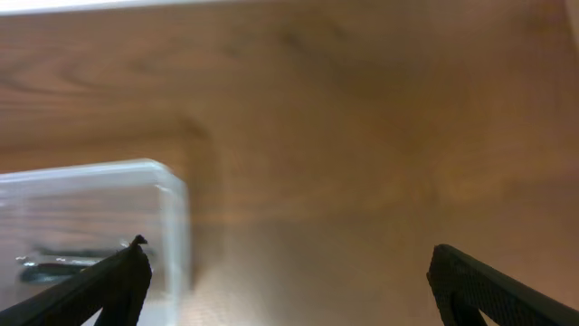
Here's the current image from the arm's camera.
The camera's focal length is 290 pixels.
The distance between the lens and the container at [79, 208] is 0.40 meters.
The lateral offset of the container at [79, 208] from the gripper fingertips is 0.29 meters left.
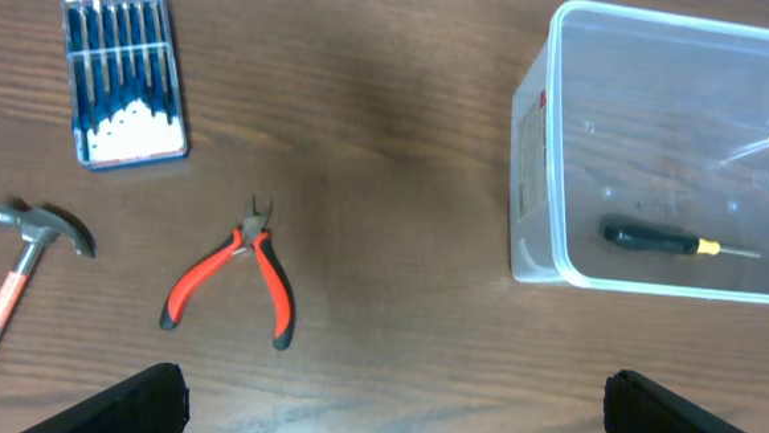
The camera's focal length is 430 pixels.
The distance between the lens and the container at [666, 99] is 0.36 meters.
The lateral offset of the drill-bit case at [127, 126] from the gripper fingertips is 0.20 meters left.
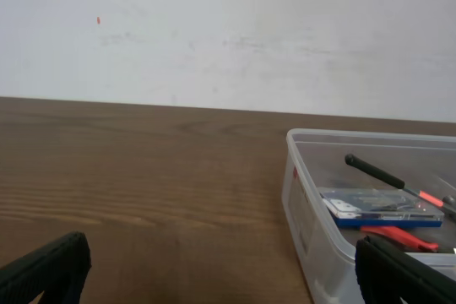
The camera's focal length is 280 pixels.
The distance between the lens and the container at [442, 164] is 0.37 meters.
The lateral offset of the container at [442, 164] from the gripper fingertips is 0.30 meters right.
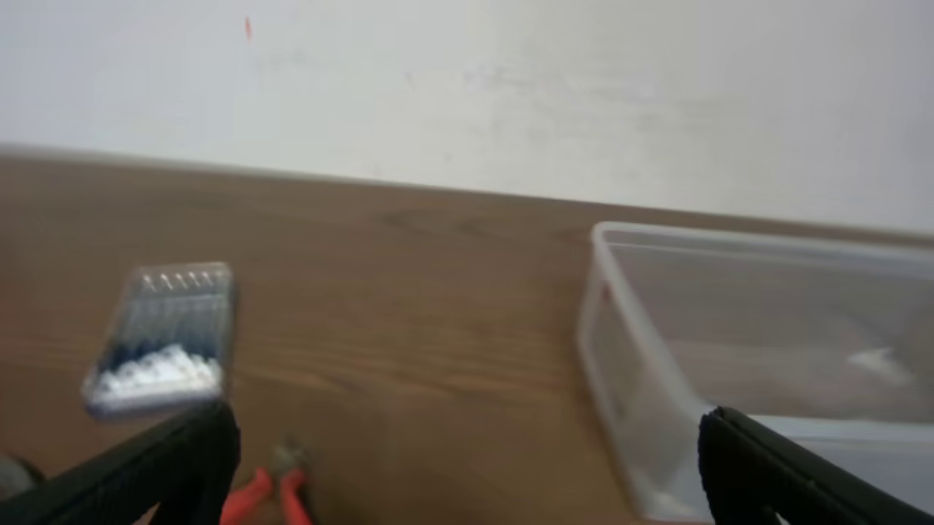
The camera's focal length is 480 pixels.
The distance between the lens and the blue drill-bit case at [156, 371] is 0.30 meters.
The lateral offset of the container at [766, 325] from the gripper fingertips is 0.25 meters right.
